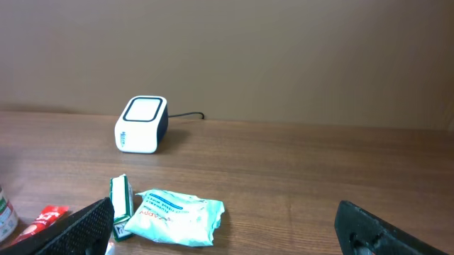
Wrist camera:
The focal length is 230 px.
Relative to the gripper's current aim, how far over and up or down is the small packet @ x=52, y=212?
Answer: 24.1cm to the left, then 17.0cm down
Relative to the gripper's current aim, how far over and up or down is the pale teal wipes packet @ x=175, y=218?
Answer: 6.3cm to the left, then 15.3cm down
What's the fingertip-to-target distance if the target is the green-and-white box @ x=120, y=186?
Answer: 28.6cm
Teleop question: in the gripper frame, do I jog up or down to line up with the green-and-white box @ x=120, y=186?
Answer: down
